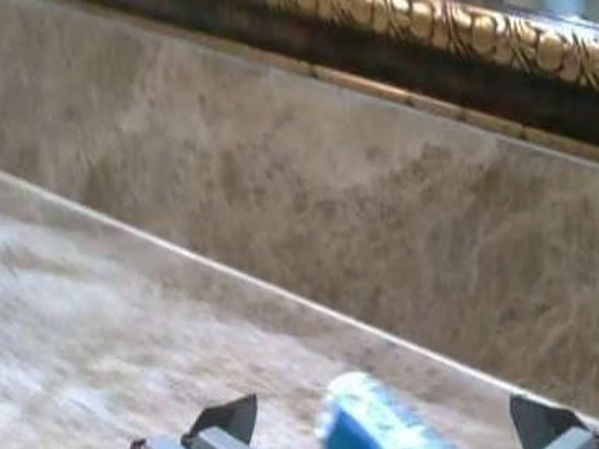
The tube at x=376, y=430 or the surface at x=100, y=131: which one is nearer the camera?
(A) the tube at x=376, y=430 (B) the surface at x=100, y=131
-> (A)
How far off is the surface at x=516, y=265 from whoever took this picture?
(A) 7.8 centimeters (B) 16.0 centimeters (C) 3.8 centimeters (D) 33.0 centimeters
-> (D)
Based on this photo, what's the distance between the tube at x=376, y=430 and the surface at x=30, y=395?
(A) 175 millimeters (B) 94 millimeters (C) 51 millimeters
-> (A)
